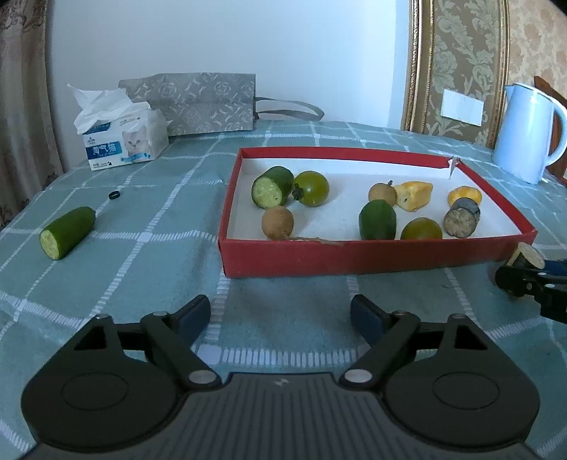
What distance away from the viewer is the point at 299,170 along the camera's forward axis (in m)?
0.322

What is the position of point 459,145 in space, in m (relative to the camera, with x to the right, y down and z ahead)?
(0.470, -0.240, 0.553)

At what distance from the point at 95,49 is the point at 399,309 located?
3.525 feet

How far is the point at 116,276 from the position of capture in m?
0.178

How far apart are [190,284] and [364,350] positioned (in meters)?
0.122

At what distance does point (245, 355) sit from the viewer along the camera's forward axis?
134 millimetres

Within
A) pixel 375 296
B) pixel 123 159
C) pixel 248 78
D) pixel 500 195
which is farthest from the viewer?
pixel 248 78

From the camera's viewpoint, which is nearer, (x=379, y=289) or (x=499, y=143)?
(x=379, y=289)

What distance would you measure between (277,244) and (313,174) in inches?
4.26

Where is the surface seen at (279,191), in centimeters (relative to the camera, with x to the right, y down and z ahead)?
(-0.2, -4.0, 23.8)

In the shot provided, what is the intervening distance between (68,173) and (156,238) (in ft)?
1.139

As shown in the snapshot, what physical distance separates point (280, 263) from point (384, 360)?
111mm

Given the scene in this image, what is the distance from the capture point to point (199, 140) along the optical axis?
0.463m

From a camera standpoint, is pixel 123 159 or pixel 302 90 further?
pixel 302 90

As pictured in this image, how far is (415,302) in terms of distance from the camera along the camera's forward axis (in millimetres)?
165

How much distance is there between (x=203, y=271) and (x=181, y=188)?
0.150 meters

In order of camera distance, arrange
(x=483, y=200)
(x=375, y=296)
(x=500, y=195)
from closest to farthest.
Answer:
(x=375, y=296) → (x=500, y=195) → (x=483, y=200)

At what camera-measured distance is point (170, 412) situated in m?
0.045

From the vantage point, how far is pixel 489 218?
0.257 metres

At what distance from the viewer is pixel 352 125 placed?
57.4 cm

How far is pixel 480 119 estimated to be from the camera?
0.623 m

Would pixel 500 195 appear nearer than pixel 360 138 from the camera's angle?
Yes

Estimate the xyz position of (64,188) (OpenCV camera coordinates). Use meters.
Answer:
(-0.345, -0.076, 0.313)
